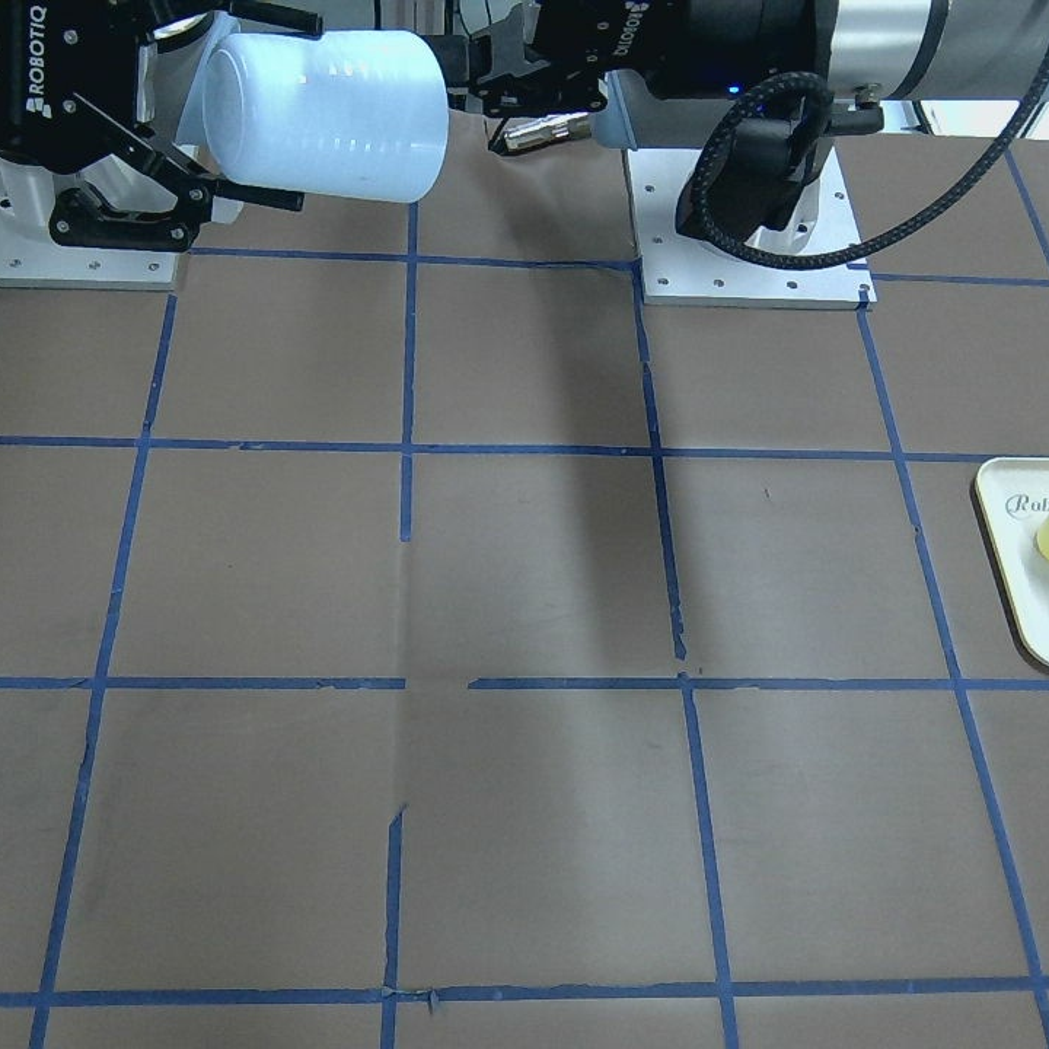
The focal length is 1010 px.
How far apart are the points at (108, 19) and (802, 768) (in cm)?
71.3
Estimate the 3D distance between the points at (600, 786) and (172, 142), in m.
0.579
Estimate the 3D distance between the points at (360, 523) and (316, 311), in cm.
25.8
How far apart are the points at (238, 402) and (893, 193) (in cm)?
78.7
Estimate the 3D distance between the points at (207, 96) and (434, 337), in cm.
60.9
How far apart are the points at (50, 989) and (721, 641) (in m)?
0.587
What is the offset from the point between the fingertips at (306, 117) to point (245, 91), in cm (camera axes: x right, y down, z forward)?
-1.8, 0.4, -3.5
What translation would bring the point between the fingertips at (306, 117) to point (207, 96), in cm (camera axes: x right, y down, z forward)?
-4.1, -0.6, -0.7
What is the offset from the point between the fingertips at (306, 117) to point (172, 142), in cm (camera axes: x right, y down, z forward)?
-5.7, 1.1, -0.1
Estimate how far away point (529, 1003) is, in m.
0.735
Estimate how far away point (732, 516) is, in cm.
94.8
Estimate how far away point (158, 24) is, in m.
0.399
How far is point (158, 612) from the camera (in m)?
0.872
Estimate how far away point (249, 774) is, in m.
0.807
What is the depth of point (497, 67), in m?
0.454
